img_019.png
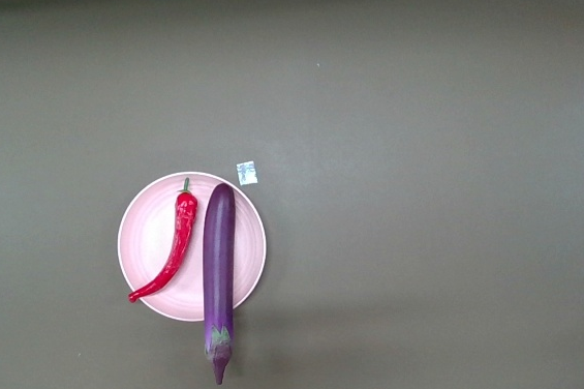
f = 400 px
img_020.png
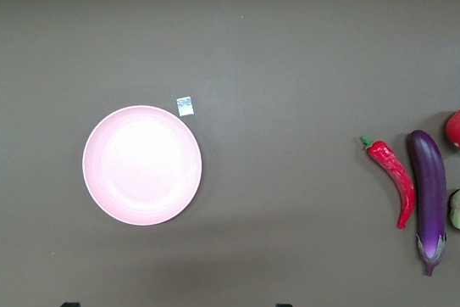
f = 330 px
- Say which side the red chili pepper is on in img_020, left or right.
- right
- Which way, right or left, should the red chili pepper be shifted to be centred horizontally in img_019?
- right
